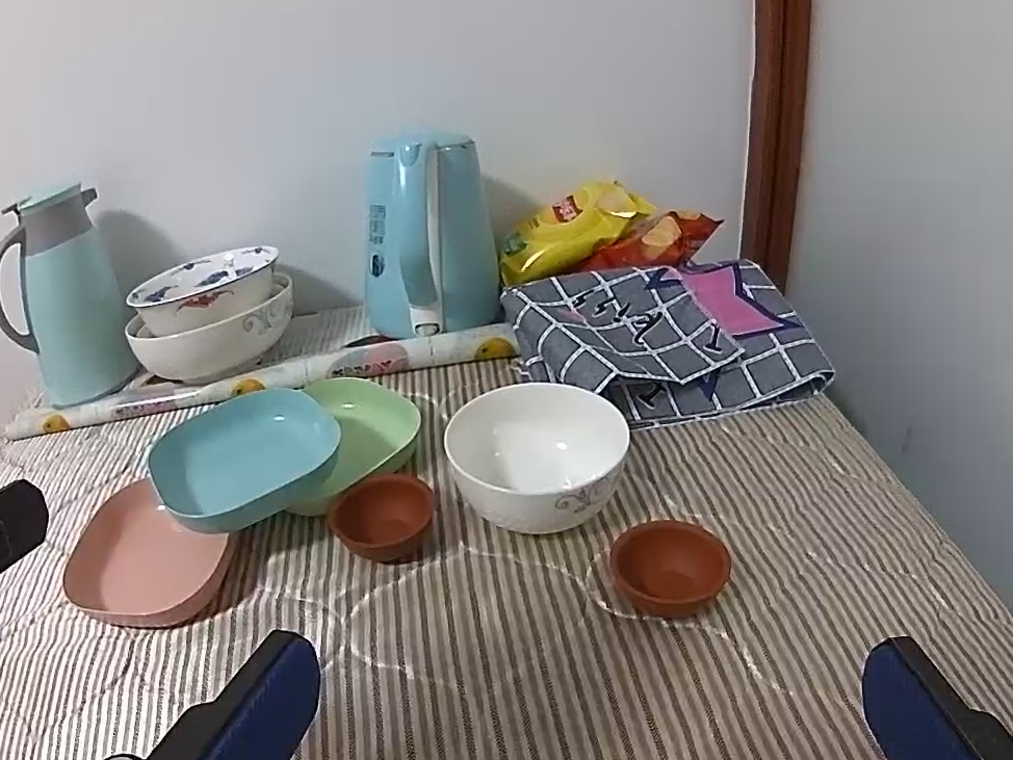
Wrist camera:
To grasp the white bowl at [536, 456], what opening width is needed, in millimeters? Number only.
118
dist the light blue thermos jug at [68, 283] to the blue kettle at [432, 260], in millimeters? Number only.
412
closest to cam between the light blue thermos jug at [68, 283] and the small brown bowl at [669, 570]?
small brown bowl
How much distance lies between the white bowl at [536, 456] and the small brown bowl at [669, 570], point to point, in millimeters? Number only.
133
Which is closest to the camera between the white bowl at [536, 456] and the blue kettle at [432, 260]?
white bowl
